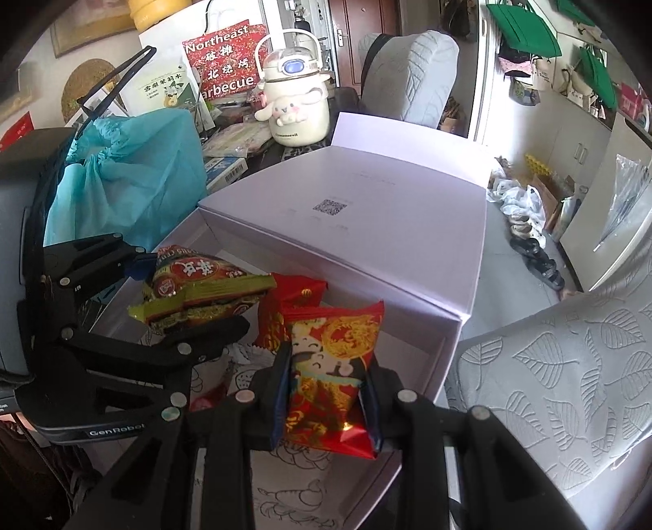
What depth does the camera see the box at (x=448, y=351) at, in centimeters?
Approximately 10.9 cm.
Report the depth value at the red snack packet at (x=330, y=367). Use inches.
Approximately 3.7 in.
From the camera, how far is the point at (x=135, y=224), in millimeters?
Approximately 155 mm.
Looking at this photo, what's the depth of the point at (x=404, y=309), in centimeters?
Approximately 13.8 cm.
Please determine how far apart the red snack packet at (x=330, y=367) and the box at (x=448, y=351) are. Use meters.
Approximately 0.061 m.
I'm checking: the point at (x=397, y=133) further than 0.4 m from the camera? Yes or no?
No.
